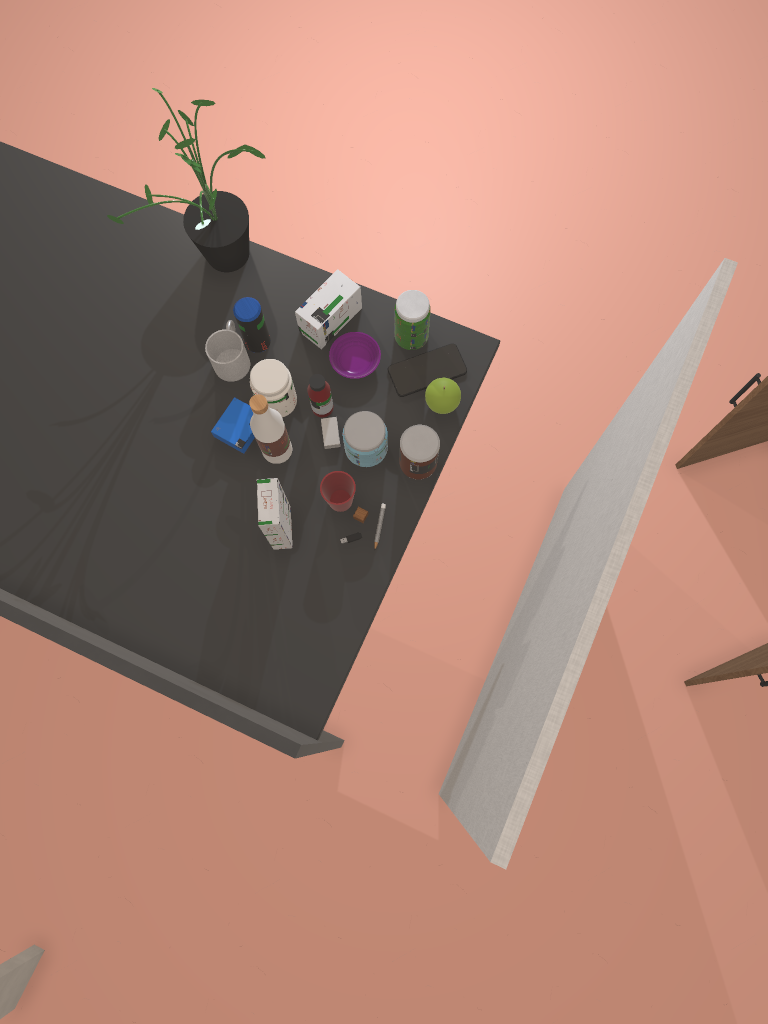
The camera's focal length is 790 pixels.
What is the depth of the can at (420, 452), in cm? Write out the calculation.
Real span: about 7.0 cm
Edges: (400, 451), (438, 453)
Apparent span = sqrt((438 - 400)^2 + (453 - 451)^2) = 38 px
Distance = focal length * real span / apparent span = 790 * 7.0 / 38 = 145.5 cm
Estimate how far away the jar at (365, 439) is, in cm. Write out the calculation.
Real span: about 10.7 cm
Edges: (365, 411), (365, 466)
Apparent span = 466 - 411 = 55 px
Distance = focal length * real span / apparent span = 790 * 10.7 / 55 = 153.7 cm
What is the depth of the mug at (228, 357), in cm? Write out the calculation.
Real span: about 10.2 cm
Edges: (216, 331), (239, 379)
Apparent span = sqrt((239 - 216)^2 + (379 - 331)^2) = 53 px
Distance = focal length * real span / apparent span = 790 * 10.2 / 53 = 152.0 cm
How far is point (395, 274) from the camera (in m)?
2.447
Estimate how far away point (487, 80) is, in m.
2.642
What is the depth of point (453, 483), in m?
2.261
